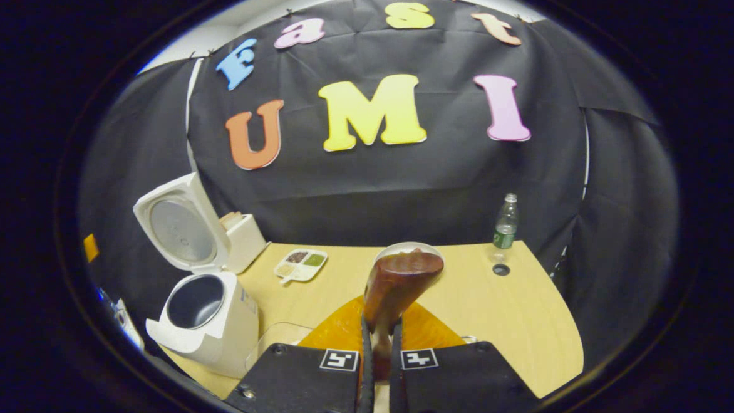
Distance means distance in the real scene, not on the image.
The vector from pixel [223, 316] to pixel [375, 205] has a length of 24.4 inches.
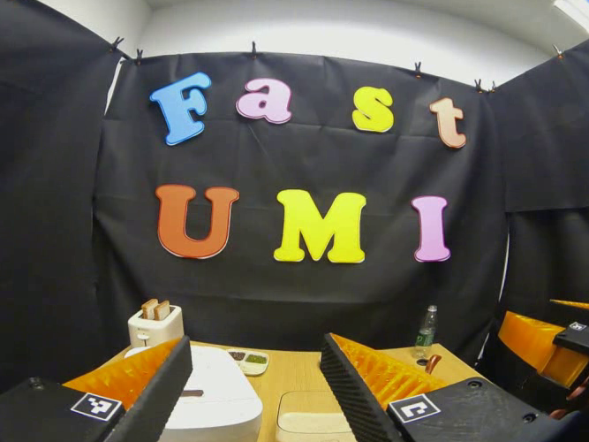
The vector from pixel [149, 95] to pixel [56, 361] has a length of 48.9 inches.
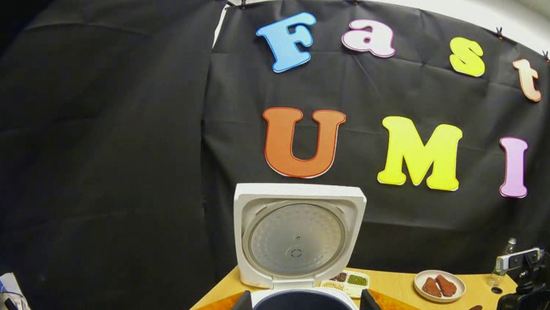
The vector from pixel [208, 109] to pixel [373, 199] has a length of 30.2 inches.
